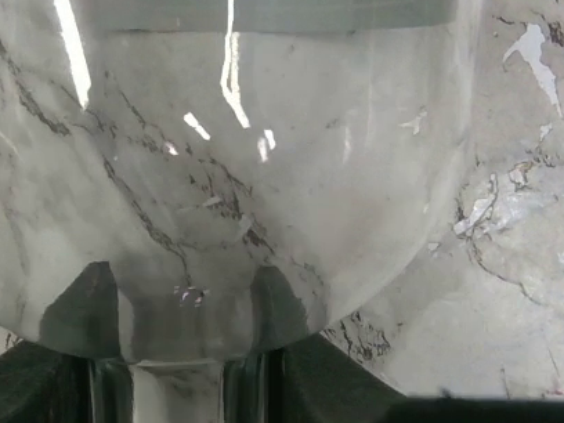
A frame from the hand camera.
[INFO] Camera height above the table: 14.4 cm
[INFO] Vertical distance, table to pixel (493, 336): 0.0 cm
